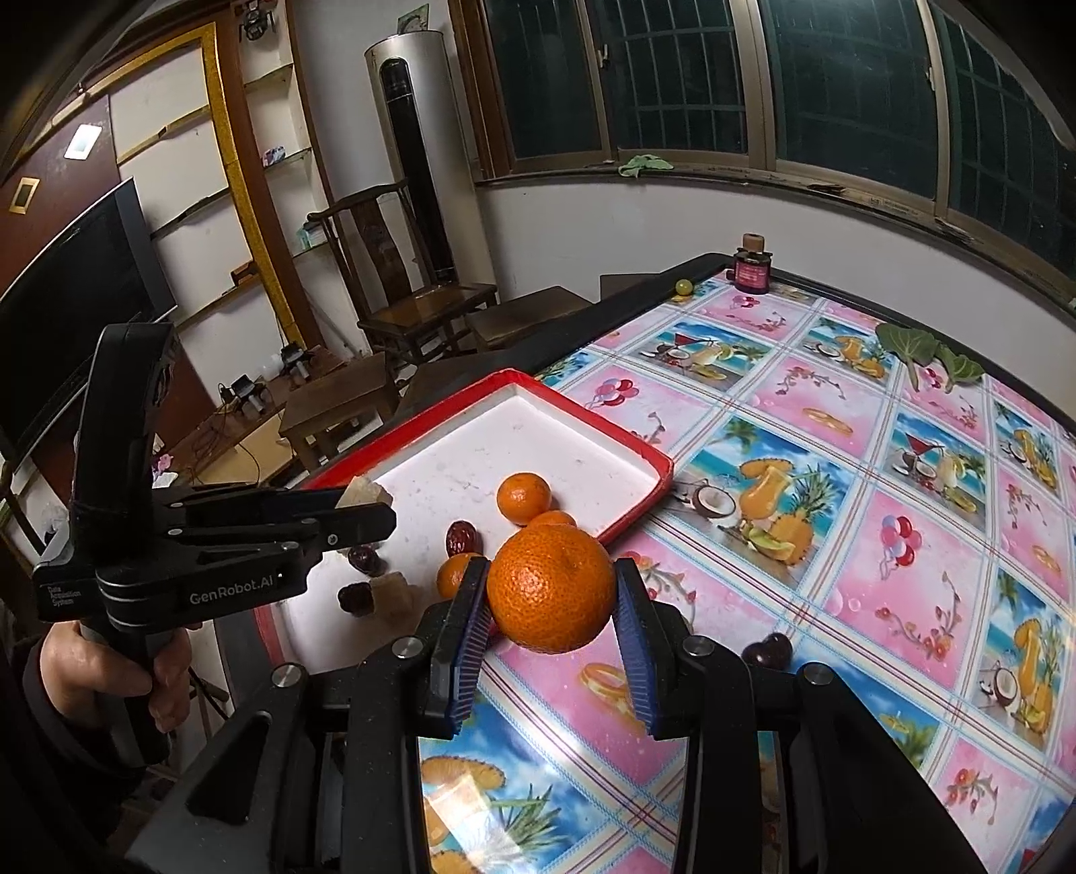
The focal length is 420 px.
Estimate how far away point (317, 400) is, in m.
1.12
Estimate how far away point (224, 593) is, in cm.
10.1
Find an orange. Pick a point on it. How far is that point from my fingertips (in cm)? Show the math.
Where the fingertips would meet: pixel (552, 576), depth ≈ 12.9 cm
Orange: pixel (551, 583), depth ≈ 10.0 cm
Ahead = object depth − fingertip depth = 10.0 − 12.9 = -2.9 cm
Right of the fingertips ≈ -0.1 cm
Down from the fingertips ≈ -0.7 cm
Distance = √(ahead² + right² + down²) = √((-2.9)² + (-0.1)² + (-0.7)²) = 3.0 cm
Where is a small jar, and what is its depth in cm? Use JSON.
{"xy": [752, 259], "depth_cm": 51.0}
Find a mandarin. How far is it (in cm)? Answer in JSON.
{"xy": [446, 571], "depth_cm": 23.2}
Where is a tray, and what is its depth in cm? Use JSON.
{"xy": [442, 465], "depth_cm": 35.2}
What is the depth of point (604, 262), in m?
1.62
